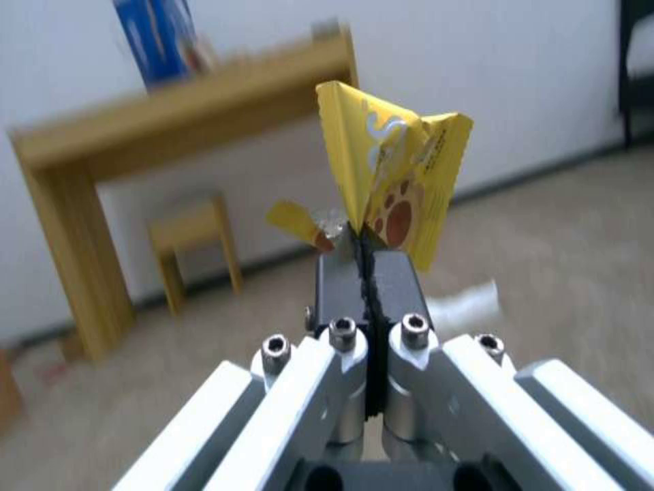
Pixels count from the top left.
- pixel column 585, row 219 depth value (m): 1.48
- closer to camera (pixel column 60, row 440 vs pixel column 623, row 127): pixel column 60, row 440
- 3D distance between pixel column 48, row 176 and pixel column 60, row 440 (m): 0.82
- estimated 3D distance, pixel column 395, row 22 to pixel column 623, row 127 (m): 1.42
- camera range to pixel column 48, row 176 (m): 1.43
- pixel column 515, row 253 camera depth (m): 1.42
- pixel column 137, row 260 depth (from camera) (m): 1.88
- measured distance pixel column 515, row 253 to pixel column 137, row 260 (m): 1.94
